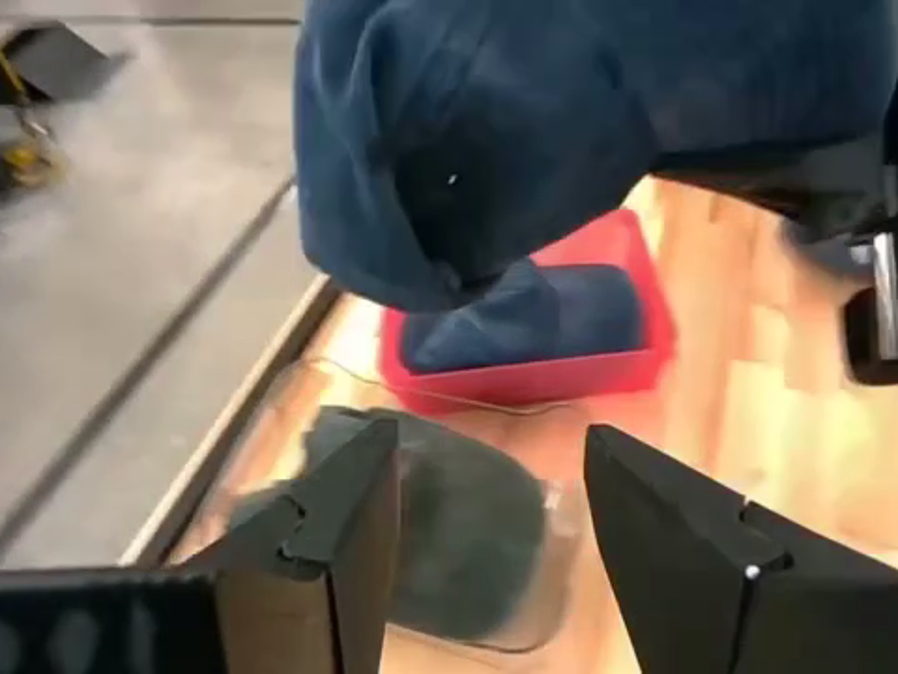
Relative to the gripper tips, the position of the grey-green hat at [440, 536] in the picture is lower.
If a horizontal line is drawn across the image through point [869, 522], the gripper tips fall above it.
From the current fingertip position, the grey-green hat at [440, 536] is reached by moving 1.4 cm to the left, 21.1 cm down and 24.9 cm forward.
